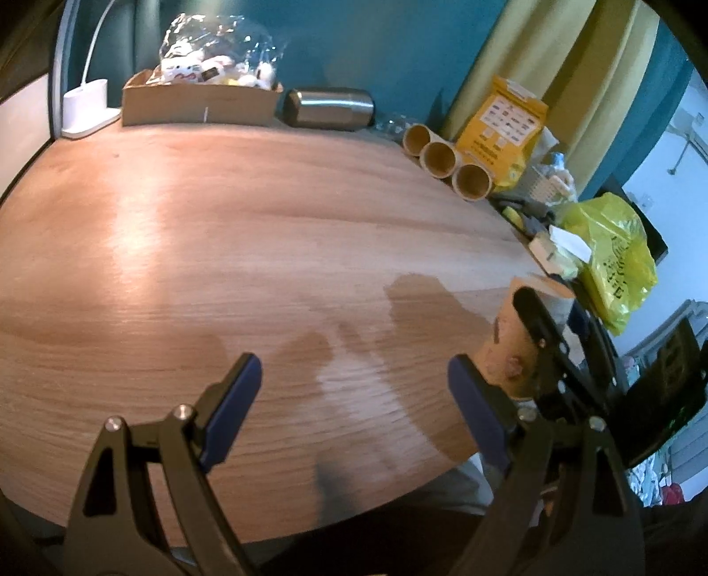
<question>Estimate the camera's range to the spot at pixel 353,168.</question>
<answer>It's about 36.1 centimetres away.</answer>
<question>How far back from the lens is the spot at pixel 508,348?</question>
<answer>The depth is 16.5 centimetres.</answer>
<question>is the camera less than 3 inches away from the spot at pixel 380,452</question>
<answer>No</answer>
